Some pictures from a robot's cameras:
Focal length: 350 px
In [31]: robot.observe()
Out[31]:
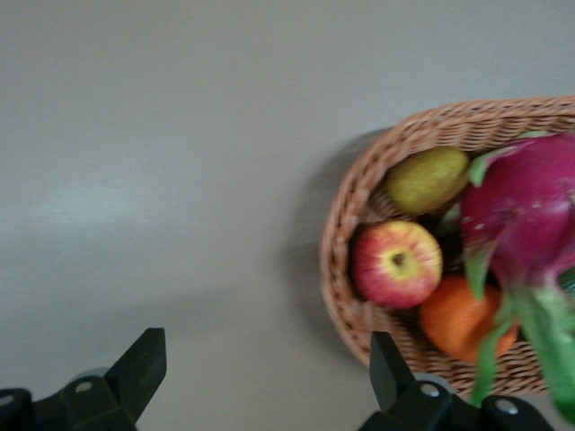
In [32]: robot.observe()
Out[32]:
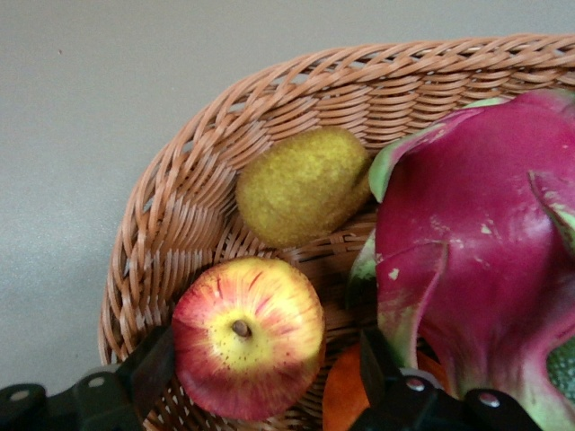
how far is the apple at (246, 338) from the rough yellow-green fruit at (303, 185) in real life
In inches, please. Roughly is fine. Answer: 3 inches.
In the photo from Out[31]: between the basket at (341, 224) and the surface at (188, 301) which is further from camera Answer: The surface at (188, 301).
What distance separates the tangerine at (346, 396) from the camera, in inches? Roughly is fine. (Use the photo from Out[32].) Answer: 6 inches.
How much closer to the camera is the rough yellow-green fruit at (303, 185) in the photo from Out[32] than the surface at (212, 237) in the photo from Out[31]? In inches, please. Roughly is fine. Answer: 7 inches.
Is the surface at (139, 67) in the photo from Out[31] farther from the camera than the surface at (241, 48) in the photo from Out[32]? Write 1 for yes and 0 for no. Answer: 1
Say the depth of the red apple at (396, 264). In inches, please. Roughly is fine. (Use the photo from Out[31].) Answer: 11 inches.
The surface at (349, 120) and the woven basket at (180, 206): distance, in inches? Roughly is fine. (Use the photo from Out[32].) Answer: 4 inches.
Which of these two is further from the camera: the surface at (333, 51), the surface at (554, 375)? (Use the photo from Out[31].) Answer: The surface at (333, 51).
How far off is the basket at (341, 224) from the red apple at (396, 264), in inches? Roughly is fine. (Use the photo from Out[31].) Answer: 2 inches.
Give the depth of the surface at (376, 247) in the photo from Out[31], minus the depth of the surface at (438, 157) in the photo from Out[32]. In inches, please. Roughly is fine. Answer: 5 inches.
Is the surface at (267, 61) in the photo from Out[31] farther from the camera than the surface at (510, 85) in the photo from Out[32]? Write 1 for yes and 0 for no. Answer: 1
